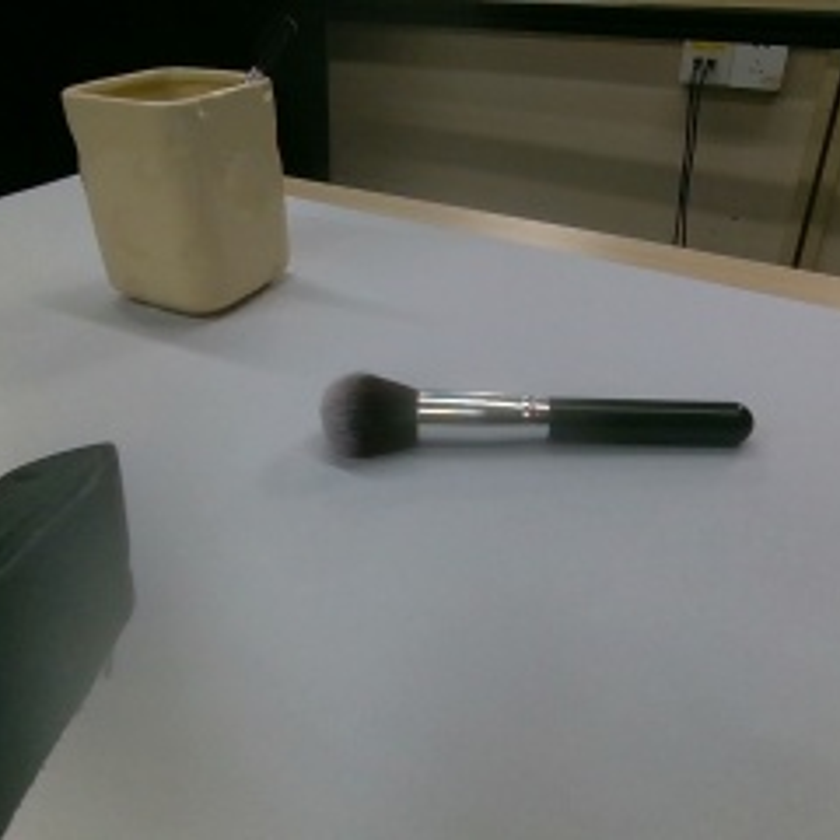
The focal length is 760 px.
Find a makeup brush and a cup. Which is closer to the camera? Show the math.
Makeup brush: pixel (379, 411), depth ≈ 28.5 cm
Cup: pixel (173, 127), depth ≈ 34.0 cm
Comparison: 28.5 < 34.0
Answer: makeup brush
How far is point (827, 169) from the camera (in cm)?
133.3
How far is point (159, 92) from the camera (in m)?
0.411
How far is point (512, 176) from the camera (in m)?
1.606
